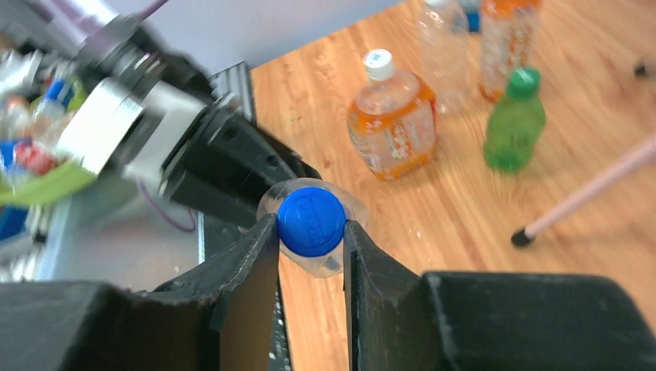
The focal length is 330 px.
If someone slid the green bottle at column 517, row 117 farther out on the gripper's same side, would it move left or right as seen by the camera?
(A) left
(B) right
B
From the camera's spot, on which side of the cap at column 310, row 212 should I tell someone to look for the green bottle at column 517, row 117, left or right?
(A) left
(B) right
B
